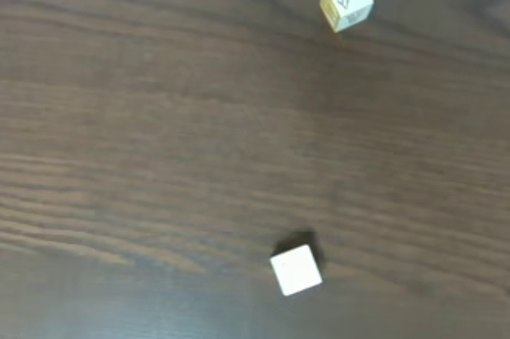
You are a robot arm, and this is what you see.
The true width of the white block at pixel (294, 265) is 31 mm.
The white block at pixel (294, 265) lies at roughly 377 mm from the camera.
